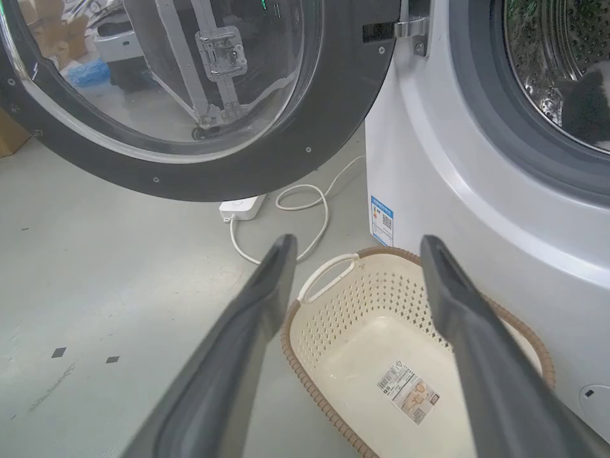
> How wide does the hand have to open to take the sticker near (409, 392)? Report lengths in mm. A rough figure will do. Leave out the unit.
55
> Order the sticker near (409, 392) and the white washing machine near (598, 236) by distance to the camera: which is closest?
white washing machine
